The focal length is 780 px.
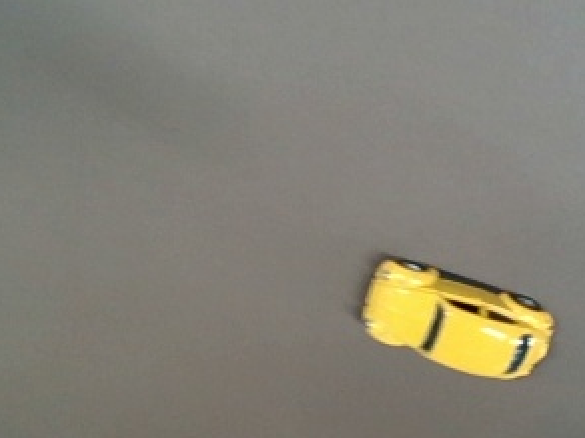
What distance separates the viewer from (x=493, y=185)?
0.418m

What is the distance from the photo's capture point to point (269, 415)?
480 mm

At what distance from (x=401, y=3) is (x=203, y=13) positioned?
0.337ft

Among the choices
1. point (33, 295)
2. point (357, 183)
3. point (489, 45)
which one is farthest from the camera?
point (33, 295)

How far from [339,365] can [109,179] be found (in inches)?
6.71

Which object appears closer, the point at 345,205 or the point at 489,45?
the point at 489,45

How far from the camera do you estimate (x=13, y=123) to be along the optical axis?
44.8 cm

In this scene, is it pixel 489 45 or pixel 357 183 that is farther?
pixel 357 183

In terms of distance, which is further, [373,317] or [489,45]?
[373,317]

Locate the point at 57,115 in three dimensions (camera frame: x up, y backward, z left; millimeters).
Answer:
(56, -442, 127)

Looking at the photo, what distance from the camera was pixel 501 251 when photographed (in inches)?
16.86

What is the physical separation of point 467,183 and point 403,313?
0.080 m

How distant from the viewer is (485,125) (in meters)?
0.410

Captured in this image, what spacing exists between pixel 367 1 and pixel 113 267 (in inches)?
8.24

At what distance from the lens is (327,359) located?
463 mm

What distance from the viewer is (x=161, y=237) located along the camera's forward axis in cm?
45.5

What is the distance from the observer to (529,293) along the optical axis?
433 mm

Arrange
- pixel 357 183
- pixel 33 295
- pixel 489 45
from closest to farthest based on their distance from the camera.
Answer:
pixel 489 45 → pixel 357 183 → pixel 33 295

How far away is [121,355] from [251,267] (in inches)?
3.98

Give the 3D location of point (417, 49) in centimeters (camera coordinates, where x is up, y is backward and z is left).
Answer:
(8.8, -40.4, -6.6)

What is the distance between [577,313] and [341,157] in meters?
0.163

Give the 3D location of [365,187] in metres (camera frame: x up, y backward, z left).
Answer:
(0.017, -0.429, -0.041)

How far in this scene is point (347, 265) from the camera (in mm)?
444
